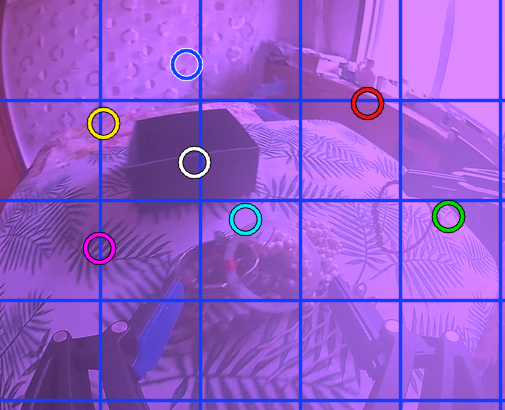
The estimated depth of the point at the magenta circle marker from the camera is 175 mm.
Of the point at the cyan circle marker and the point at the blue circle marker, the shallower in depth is the point at the cyan circle marker.
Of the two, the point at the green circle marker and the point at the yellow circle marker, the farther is the point at the yellow circle marker.
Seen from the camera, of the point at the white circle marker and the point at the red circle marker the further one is the point at the red circle marker.
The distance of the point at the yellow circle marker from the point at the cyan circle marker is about 1343 mm.
